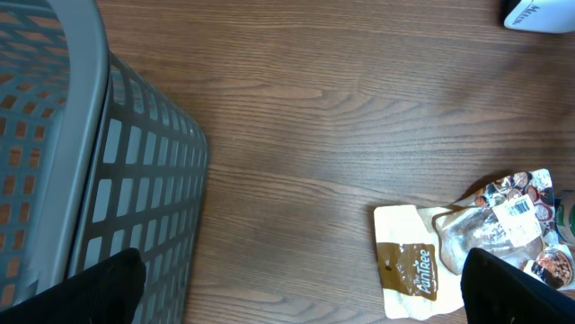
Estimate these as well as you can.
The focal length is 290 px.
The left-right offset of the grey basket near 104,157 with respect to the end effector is one hundred five millimetres to the left.
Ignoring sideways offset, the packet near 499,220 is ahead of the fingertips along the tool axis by two hundred millimetres.
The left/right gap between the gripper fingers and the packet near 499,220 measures two hundred forty-four millimetres to the right.
